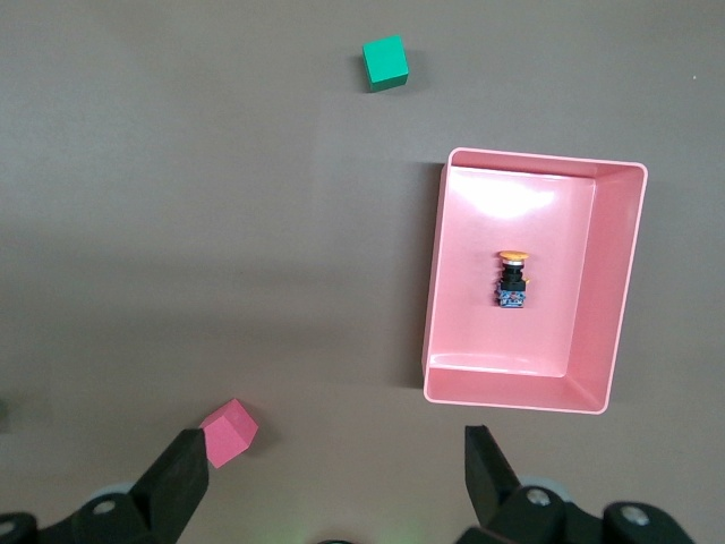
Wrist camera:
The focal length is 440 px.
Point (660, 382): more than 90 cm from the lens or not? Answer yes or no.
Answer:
no
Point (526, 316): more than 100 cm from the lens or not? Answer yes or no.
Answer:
no
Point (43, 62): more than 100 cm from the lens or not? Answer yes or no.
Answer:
no
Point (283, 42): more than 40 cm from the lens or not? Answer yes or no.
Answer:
yes
